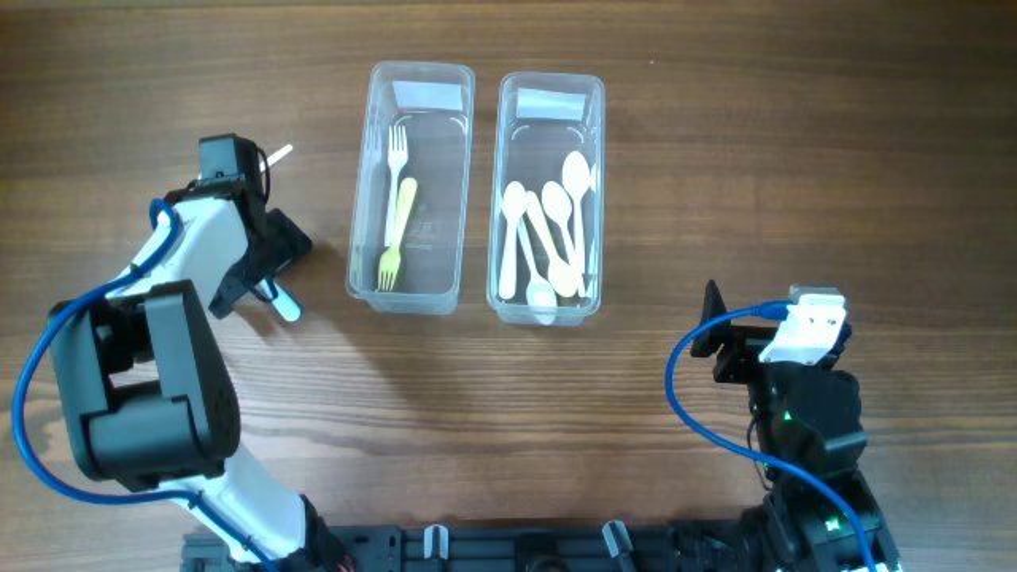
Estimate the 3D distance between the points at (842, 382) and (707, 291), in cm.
19.4
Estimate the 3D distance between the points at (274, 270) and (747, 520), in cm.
58.2
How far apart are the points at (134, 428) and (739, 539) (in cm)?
55.6
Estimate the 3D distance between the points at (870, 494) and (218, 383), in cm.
52.2
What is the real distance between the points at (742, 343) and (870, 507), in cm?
17.2
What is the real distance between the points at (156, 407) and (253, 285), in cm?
37.1
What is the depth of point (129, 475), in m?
0.486
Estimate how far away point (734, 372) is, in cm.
71.4
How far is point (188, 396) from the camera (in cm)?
47.2
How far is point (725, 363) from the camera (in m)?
0.699
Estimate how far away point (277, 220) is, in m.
0.884
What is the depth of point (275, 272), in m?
0.848
